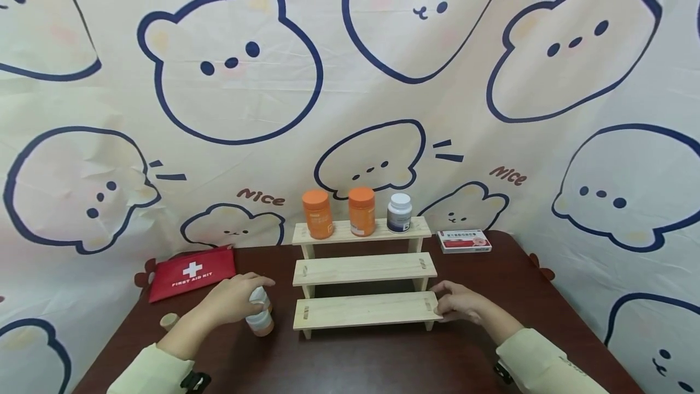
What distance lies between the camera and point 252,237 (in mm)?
732

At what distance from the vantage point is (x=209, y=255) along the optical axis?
0.69 meters

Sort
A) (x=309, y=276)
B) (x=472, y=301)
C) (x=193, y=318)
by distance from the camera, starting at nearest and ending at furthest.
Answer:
1. (x=193, y=318)
2. (x=472, y=301)
3. (x=309, y=276)

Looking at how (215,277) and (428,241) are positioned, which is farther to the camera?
(428,241)

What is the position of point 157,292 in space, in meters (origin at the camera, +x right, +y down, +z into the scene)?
(-0.464, 0.247, 0.609)

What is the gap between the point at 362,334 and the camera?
1.809ft

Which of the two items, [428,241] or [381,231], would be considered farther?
[428,241]

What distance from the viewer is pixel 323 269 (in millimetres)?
551

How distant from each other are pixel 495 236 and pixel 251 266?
702 mm

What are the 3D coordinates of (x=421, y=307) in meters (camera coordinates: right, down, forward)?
(0.132, 0.248, 0.528)

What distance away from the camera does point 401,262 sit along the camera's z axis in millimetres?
561

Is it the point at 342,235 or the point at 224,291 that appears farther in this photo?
the point at 342,235

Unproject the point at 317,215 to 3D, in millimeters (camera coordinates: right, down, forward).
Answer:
(-75, 38, 501)

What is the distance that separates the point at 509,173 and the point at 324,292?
1.901ft

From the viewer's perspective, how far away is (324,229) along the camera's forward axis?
0.53 metres

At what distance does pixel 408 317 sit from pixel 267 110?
511 millimetres

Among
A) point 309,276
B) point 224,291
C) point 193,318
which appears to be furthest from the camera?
point 309,276

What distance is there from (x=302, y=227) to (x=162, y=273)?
1.320ft

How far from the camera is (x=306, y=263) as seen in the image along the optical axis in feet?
1.84

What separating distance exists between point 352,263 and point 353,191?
0.17 metres

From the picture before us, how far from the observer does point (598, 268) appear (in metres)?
0.52

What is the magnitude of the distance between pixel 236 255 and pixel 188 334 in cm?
39.8

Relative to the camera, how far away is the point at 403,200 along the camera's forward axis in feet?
1.73
